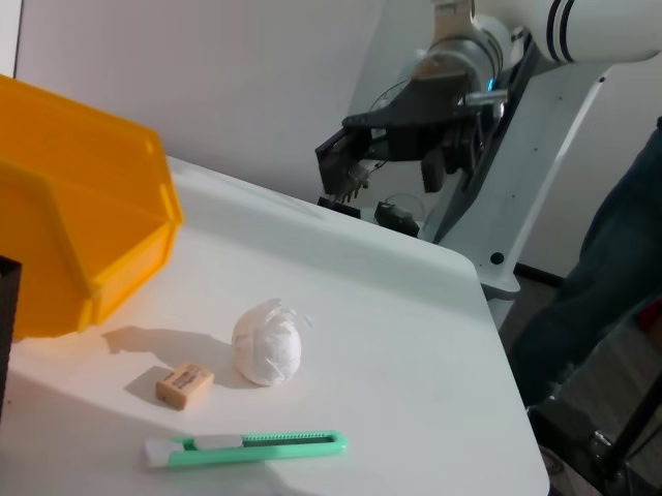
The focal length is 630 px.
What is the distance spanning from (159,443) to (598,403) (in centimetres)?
208.6

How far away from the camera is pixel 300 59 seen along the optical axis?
30.09 inches

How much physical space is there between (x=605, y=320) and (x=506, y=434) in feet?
3.260

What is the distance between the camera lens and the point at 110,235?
477 mm

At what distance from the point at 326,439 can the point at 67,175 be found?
10.65 inches

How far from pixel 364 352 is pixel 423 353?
6.1cm

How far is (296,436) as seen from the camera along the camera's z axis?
386 mm

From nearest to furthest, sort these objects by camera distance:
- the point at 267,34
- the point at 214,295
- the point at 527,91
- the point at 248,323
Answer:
the point at 248,323 → the point at 214,295 → the point at 267,34 → the point at 527,91

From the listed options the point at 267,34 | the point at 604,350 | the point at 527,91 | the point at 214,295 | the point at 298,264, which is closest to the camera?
the point at 214,295

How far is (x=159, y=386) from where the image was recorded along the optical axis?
1.257 feet

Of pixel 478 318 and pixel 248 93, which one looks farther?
pixel 248 93

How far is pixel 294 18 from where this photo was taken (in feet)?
2.442

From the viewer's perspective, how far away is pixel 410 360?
0.522 metres

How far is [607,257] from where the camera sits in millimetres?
1342

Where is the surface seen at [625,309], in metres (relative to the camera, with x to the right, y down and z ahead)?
(0.631, 0.124, 1.334)

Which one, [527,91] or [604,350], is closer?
[527,91]

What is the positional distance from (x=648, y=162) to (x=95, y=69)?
1107 mm

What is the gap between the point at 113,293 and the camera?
39.6 centimetres

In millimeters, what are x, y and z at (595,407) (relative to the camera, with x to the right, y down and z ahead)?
(893, 519, 2096)

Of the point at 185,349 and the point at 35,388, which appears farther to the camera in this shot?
the point at 185,349

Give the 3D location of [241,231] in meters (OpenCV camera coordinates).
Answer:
(-0.084, -0.019, 0.642)

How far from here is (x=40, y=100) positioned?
18.19 inches

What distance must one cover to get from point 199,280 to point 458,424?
23.7 cm
